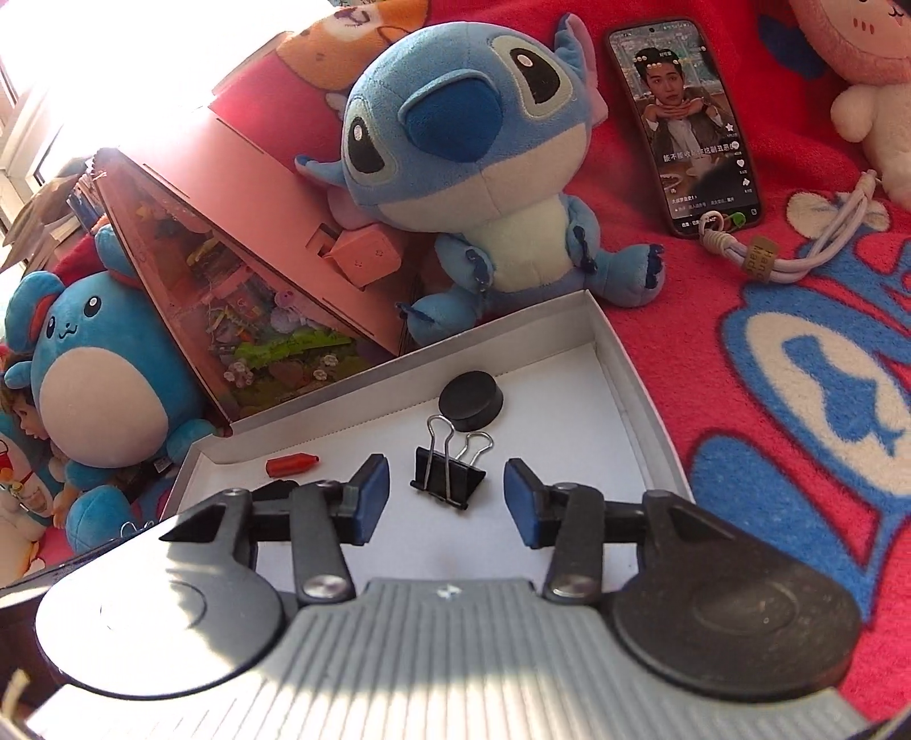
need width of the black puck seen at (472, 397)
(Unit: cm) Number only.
3.1

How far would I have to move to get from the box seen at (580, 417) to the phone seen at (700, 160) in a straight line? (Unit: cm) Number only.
20.3

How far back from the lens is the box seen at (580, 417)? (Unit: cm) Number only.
19.0

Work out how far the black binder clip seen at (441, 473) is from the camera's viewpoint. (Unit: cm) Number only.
19.0

